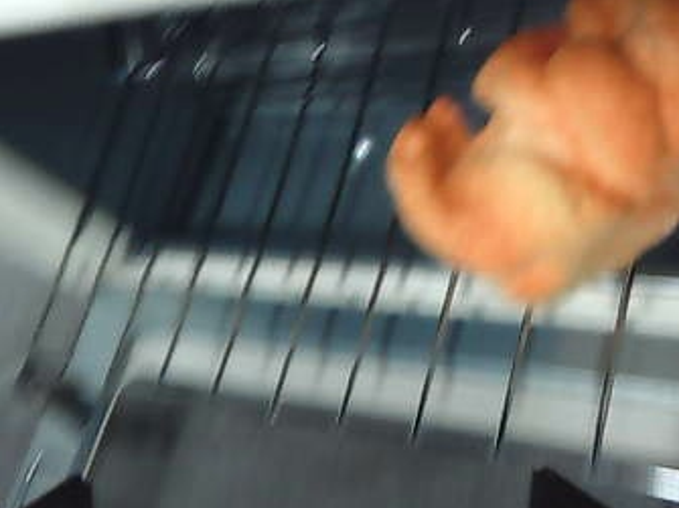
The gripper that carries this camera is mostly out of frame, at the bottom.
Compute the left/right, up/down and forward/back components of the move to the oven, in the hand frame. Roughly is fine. 7 cm left, 3 cm up and 28 cm forward, relative to the hand.
